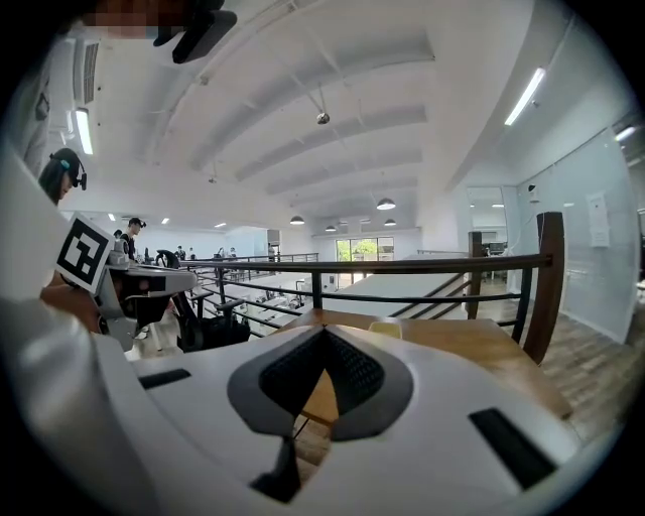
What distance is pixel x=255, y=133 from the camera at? Roughly 287.4 centimetres from the viewpoint.
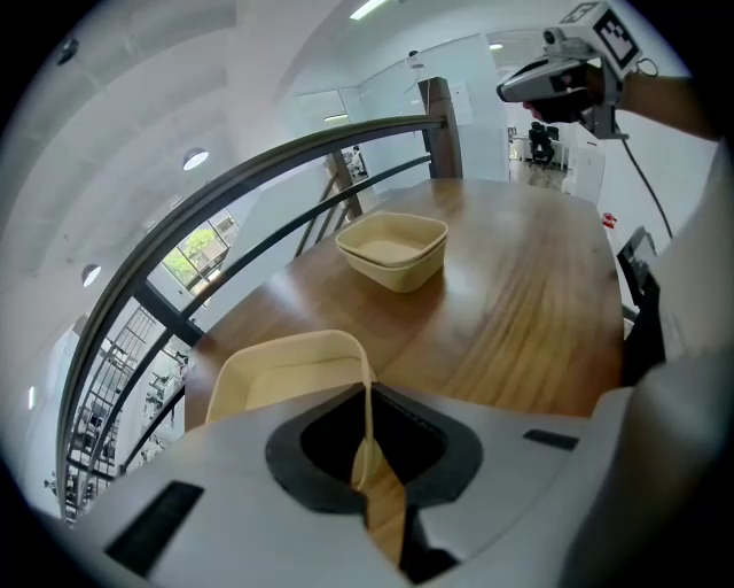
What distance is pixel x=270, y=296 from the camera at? Roughly 35.3 centimetres from the viewpoint.
